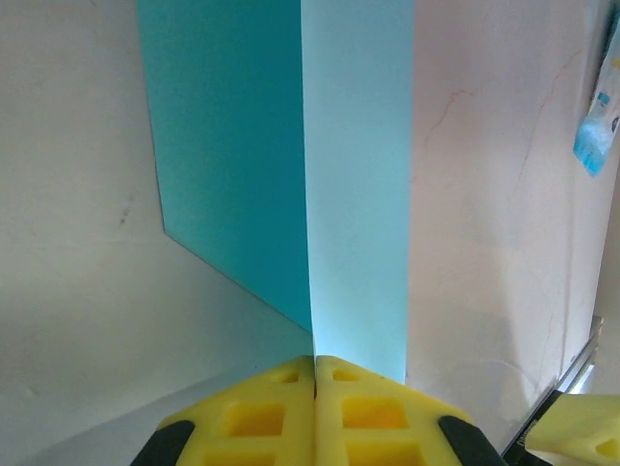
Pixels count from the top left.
### Work out how far the surface at (59, 237) is from the camera's viewpoint.
a: 12.5 cm b: 7.8 cm
b

### Work out how far the surface at (124, 206) is from the camera's viewpoint.
a: 8.6 cm b: 3.5 cm c: 5.4 cm
a

### Work out how far the surface at (564, 43) is from the camera's viewpoint.
a: 26.5 cm b: 17.8 cm
a

